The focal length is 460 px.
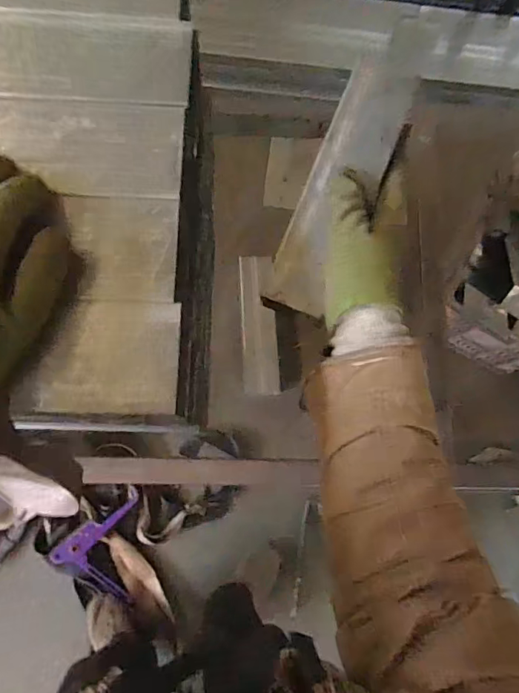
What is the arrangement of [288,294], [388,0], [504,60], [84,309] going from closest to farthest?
[84,309] < [288,294] < [388,0] < [504,60]

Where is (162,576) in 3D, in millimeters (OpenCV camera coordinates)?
(-263, 622, 1242)

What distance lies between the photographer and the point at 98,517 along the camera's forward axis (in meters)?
1.250

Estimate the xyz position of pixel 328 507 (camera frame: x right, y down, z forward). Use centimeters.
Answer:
(5.3, 12.4, 35.4)

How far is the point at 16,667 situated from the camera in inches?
49.08

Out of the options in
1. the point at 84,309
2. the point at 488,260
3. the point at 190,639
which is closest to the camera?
the point at 84,309

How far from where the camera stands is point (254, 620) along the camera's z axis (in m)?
1.069

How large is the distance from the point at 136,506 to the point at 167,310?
1.088 m

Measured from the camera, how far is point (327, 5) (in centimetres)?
151.6

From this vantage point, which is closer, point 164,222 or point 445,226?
point 164,222

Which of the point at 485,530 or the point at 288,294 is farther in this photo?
the point at 485,530

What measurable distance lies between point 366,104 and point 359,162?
52mm

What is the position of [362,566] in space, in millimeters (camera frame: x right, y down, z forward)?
(74, 158, 330)

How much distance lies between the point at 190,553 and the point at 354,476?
1.064m

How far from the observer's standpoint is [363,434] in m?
0.346

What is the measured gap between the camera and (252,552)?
1274 mm

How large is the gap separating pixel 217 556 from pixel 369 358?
3.611 ft

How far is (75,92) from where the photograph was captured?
0.363 m

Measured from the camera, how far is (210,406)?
1.322 metres

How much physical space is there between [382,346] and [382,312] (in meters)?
0.027

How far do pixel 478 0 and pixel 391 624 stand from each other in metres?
1.865

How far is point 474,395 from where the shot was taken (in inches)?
61.13

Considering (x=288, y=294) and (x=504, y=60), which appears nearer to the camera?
(x=288, y=294)
